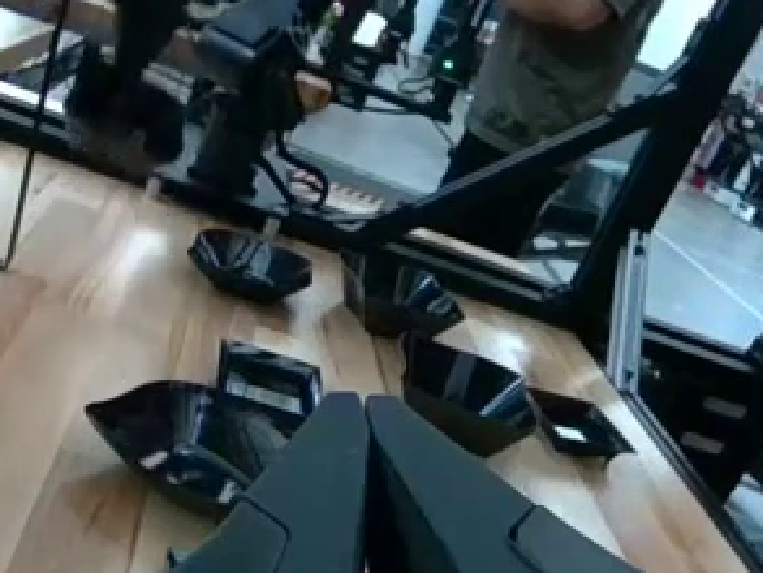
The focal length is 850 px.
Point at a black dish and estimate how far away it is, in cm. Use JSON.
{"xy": [467, 394], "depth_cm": 54.9}
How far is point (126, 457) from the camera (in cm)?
37.2
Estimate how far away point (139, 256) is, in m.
0.622
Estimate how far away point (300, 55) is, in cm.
72.2
